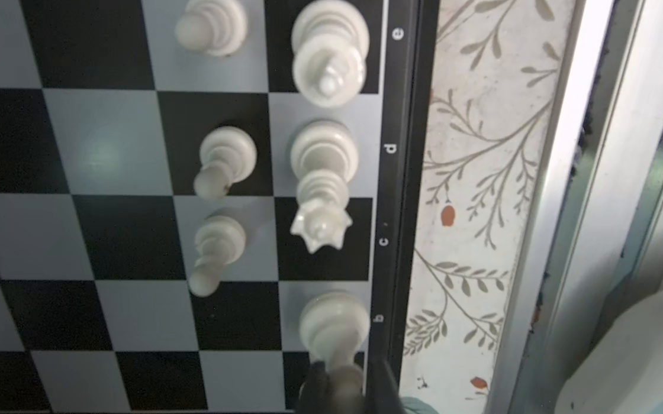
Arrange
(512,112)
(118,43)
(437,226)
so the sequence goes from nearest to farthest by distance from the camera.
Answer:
(118,43) → (512,112) → (437,226)

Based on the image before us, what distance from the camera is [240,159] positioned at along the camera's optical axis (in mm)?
114

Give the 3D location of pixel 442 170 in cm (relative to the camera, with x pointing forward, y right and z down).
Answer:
(14.2, 4.0, -1.3)

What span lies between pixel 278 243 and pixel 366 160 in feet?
0.133

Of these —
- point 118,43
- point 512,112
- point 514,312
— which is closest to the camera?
point 118,43

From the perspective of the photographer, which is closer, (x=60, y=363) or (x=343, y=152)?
(x=343, y=152)

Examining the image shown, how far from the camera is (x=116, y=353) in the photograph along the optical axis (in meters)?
0.162

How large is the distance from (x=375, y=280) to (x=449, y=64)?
73 mm

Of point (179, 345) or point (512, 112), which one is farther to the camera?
point (179, 345)

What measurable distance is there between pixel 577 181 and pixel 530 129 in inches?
1.15

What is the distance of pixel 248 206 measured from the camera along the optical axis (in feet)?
0.426

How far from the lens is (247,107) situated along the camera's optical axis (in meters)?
0.114

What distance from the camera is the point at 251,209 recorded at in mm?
130

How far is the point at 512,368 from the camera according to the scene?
7.46 inches

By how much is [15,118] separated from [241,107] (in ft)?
0.216

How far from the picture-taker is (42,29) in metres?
0.105

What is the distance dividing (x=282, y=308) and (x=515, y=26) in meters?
0.119

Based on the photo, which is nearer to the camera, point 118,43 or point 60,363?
point 118,43

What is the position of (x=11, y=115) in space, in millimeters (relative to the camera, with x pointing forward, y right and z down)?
(117, -92, -25)

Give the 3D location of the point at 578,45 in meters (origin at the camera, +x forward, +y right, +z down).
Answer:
(0.120, 0.079, -0.049)

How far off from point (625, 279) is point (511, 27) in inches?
4.46

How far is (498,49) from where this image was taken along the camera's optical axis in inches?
4.75

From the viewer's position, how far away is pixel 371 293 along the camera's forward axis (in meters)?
0.147
